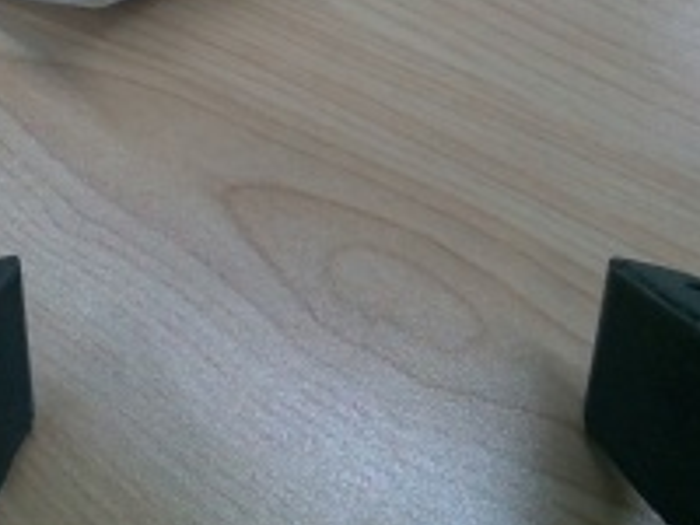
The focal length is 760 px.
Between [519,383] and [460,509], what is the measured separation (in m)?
0.02

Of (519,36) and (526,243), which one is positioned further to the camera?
(519,36)

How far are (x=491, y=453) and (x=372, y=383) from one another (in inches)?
0.71

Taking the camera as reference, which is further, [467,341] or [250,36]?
[250,36]

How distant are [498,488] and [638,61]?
87mm

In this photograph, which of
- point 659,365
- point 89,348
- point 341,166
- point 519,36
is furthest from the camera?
point 519,36

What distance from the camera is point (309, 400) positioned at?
0.342 ft

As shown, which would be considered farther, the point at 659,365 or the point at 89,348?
the point at 89,348

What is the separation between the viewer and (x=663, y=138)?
0.14m

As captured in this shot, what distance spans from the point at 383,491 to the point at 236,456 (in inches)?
0.77

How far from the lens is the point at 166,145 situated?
0.12 m

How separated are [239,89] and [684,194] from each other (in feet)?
0.25

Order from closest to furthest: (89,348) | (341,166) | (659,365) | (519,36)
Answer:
1. (659,365)
2. (89,348)
3. (341,166)
4. (519,36)

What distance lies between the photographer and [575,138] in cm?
13.6

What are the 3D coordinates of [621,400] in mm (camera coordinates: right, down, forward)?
(30, 15, 90)

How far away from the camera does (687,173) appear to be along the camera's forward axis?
134 millimetres

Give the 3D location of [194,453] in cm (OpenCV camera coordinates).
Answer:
(-2.1, 2.5, 9.8)

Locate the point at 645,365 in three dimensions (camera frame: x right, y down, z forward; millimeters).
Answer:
(31, 11, 85)

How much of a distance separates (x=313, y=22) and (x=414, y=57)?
20 mm

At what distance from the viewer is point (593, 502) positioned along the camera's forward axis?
0.10 metres

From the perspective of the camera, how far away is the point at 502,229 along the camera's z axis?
0.12 meters

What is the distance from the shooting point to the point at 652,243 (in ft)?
0.41

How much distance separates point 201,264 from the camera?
113 millimetres
